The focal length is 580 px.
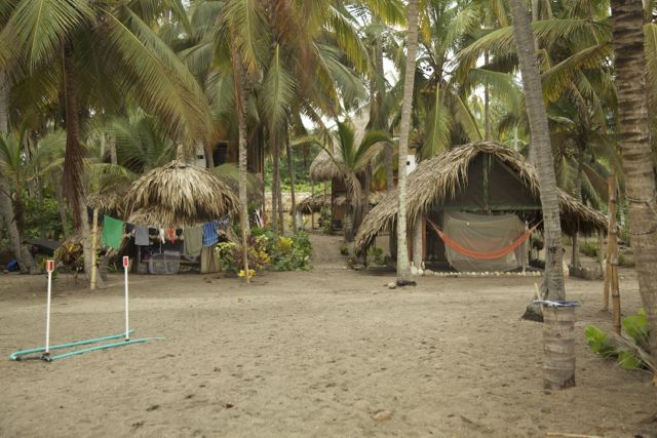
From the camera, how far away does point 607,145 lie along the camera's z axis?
1557 cm

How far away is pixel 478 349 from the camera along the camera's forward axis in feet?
18.8

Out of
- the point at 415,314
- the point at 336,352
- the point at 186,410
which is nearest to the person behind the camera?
the point at 186,410

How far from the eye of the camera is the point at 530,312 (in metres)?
7.27

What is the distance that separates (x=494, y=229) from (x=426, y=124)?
3.93 meters

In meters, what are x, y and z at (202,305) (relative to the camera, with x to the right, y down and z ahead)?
(-2.04, 1.40, 9.46)

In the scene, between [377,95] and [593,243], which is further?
[593,243]

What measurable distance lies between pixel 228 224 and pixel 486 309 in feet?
27.9

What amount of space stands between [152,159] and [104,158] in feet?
12.4

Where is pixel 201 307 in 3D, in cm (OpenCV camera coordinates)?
(-201, 140, 922)

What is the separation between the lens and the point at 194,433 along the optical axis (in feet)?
12.5

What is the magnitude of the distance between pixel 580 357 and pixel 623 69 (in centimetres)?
266

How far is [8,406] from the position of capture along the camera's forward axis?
4.35 meters

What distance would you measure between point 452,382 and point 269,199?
25.7 m

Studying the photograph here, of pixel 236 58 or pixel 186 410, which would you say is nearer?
pixel 186 410

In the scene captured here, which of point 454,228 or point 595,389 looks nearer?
point 595,389

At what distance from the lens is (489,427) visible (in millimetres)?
3730

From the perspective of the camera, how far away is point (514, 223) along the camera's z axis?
14242 mm

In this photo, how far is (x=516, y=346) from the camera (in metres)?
5.84

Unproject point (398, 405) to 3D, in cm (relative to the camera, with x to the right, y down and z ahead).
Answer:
(51, 134, 420)

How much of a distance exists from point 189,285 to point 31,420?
841cm

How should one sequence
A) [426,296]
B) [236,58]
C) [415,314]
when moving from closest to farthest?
[415,314]
[426,296]
[236,58]

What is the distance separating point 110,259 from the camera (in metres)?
15.6
